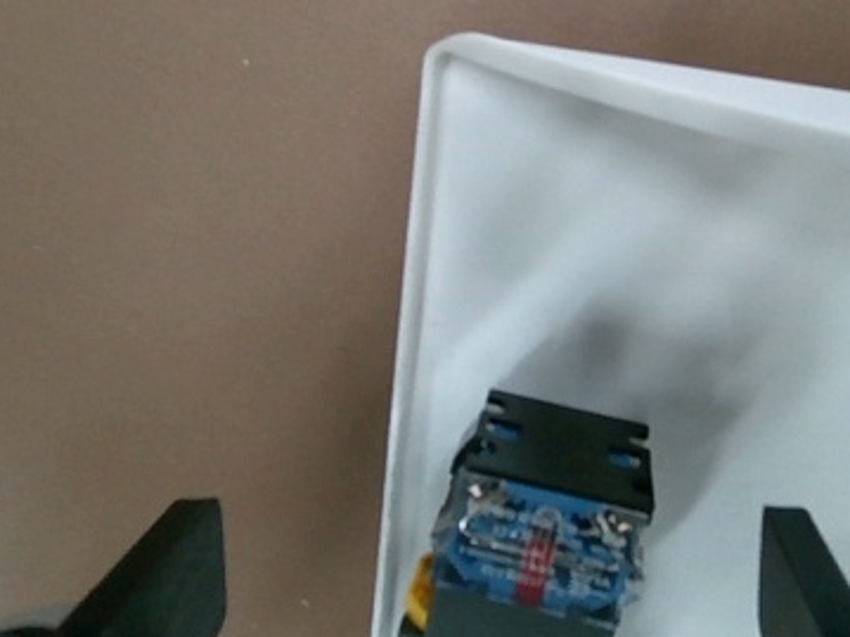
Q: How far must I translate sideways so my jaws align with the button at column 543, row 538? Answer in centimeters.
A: 0.8 cm right
